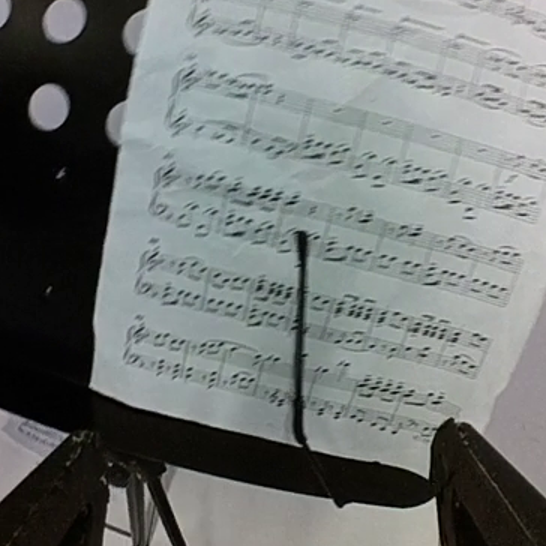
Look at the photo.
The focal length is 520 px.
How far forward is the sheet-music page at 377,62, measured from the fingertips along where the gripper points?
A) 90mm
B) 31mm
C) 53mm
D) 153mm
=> D) 153mm
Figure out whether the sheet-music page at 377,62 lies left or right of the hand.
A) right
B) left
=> A) right
